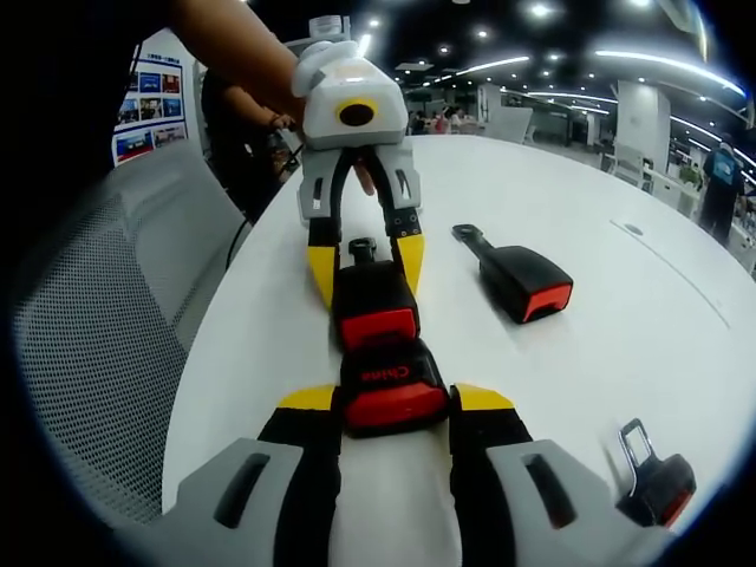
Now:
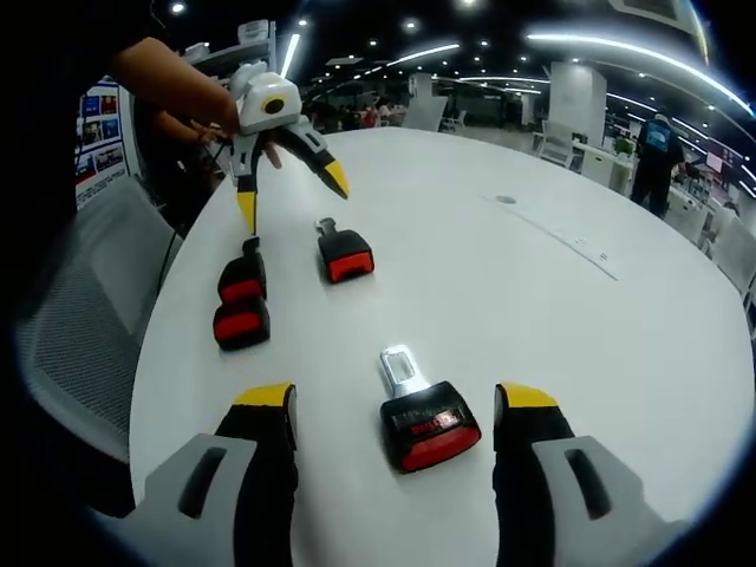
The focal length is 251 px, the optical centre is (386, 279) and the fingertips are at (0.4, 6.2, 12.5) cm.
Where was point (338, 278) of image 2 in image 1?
[529, 315]
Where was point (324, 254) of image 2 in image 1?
[514, 279]
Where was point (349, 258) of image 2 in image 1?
[551, 291]
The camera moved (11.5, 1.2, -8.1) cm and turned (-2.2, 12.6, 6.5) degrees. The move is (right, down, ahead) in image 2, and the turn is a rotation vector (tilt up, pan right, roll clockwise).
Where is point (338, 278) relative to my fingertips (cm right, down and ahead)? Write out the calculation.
In image 1: (529, 315)
Lens distortion: too large to triangulate
Depth ≈ 25.0 cm
Right of the camera = (x - centre x) · depth / focal length = (338 - 386) · 25.0 / 251 = -4.8 cm
Down from the camera = (y - centre y) · depth / focal length = (278 - 279) · 25.0 / 251 = -0.1 cm
From the fingertips = (right, down, depth) - fingertips = (-4.8, -0.1, 25.0) - (0.4, 6.2, 12.5) = (-5.2, -6.3, 12.5) cm
If I closed now, would that point be between the fingertips? no
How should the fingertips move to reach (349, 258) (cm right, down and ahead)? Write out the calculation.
In image 1: (551, 291)
Lens distortion: too large to triangulate
Depth ≈ 24.5 cm
Right of the camera = (x - centre x) · depth / focal length = (349 - 386) · 24.5 / 251 = -3.6 cm
Down from the camera = (y - centre y) · depth / focal length = (258 - 279) · 24.5 / 251 = -2.0 cm
From the fingertips = (right, down, depth) - fingertips = (-3.6, -2.0, 24.5) - (0.4, 6.2, 12.5) = (-4.0, -8.2, 12.0) cm
If I closed now, would that point be between the fingertips? no
